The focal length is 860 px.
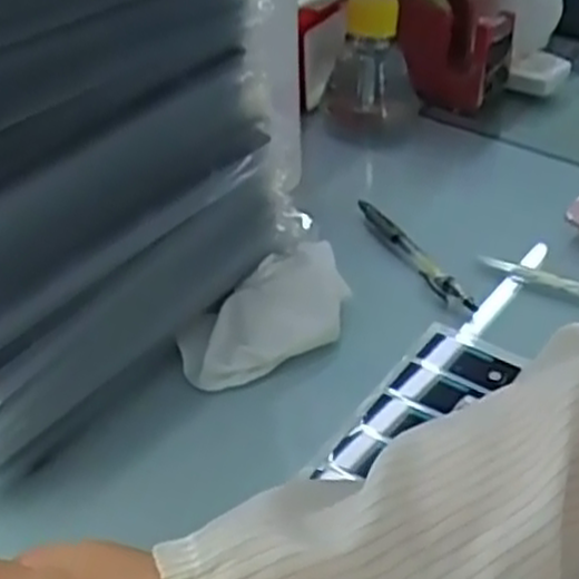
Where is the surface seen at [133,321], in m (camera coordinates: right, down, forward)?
(-0.091, 0.019, 0.515)

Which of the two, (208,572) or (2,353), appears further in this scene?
(2,353)

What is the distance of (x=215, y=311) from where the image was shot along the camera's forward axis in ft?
1.850

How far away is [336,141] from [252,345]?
28.8 cm

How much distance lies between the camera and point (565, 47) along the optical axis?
896mm

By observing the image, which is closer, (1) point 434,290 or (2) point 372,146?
(1) point 434,290

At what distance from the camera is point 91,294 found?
488 millimetres

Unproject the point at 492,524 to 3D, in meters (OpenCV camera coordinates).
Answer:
(0.073, 0.084, 0.299)

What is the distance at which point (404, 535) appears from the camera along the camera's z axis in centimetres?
29.1

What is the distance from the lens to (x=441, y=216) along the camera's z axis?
0.794m

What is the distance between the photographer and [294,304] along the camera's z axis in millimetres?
545

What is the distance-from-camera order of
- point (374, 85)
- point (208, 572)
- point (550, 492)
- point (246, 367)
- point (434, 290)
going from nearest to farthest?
point (208, 572) < point (550, 492) < point (246, 367) < point (434, 290) < point (374, 85)

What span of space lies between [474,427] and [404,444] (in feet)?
0.103

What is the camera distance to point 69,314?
473 mm

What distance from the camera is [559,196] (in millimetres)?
756

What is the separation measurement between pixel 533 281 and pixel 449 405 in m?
0.123

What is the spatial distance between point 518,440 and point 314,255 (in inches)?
10.74

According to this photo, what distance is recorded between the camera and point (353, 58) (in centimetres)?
73.8

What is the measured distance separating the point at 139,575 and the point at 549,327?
1.238 feet

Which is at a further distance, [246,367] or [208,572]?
[246,367]

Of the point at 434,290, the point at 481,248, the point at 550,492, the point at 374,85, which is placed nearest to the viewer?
the point at 550,492

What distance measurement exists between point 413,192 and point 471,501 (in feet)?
1.645

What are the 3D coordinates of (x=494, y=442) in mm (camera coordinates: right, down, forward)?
(79, 59, 323)
